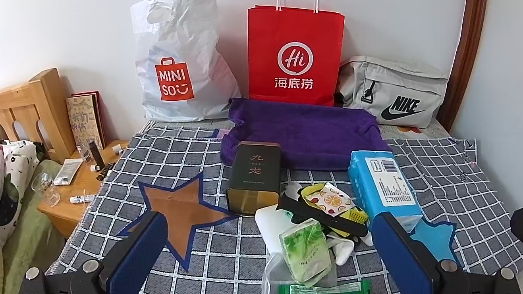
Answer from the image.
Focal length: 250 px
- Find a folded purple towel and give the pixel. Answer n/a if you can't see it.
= <302, 132>
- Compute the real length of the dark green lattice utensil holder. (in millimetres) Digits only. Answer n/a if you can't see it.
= n/a
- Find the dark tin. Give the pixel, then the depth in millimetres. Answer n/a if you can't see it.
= <255, 176>, 370 mm
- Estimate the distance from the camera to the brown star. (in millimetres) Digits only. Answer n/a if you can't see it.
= 370
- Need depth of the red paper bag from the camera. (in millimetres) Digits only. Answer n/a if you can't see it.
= 560
